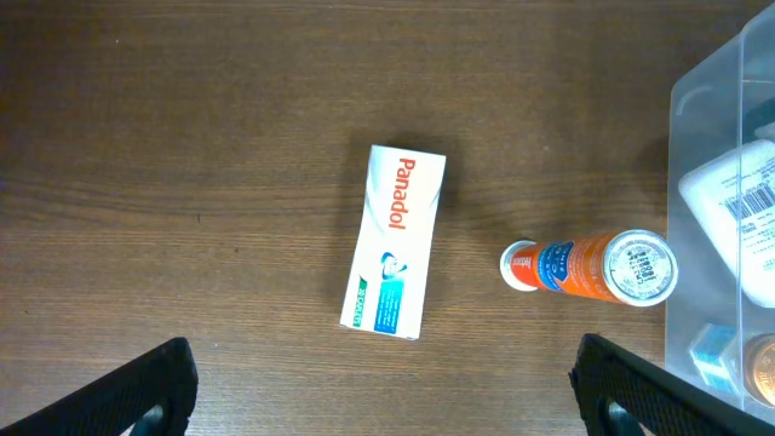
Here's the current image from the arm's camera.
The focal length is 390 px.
- the white Panadol box at (x=394, y=240) approach depth from fingertips: 0.151 meters
- the white Panadol box at (x=394, y=240) left/right from fingers: Right 0.004 meters
